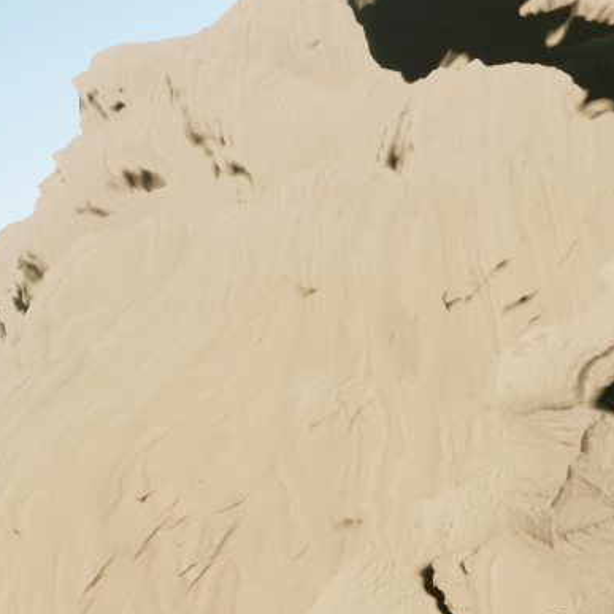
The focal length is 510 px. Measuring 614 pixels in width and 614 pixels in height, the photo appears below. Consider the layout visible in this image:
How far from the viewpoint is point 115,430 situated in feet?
67.4

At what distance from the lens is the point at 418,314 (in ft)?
92.3

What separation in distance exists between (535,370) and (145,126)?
35504 millimetres

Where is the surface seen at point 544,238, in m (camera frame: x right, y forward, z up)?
(14.77, 30.47, 4.25)

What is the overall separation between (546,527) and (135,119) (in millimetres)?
42316

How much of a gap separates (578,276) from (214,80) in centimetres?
3079

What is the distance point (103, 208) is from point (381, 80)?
90.7ft

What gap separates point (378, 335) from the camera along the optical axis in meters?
25.8

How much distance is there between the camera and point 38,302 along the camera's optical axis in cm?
2583

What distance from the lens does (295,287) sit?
28.6 meters

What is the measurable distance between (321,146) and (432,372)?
19.1m

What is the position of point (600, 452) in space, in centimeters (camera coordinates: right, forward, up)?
(1302, 2179, -644)

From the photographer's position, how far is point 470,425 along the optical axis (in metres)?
25.0

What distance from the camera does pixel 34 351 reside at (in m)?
25.0

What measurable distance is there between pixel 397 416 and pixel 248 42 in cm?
3622

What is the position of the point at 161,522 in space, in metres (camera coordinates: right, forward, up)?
(-5.51, 19.89, -8.21)

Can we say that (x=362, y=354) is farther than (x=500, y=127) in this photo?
No

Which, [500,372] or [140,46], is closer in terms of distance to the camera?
[500,372]

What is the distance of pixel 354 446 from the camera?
81.0 ft

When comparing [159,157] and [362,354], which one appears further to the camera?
[159,157]

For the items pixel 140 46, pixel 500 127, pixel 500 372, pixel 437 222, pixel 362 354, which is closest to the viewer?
pixel 362 354

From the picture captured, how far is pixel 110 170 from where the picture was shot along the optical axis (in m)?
41.7

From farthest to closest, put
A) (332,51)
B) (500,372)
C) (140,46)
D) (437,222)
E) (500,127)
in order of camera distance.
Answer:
1. (140,46)
2. (332,51)
3. (500,127)
4. (437,222)
5. (500,372)
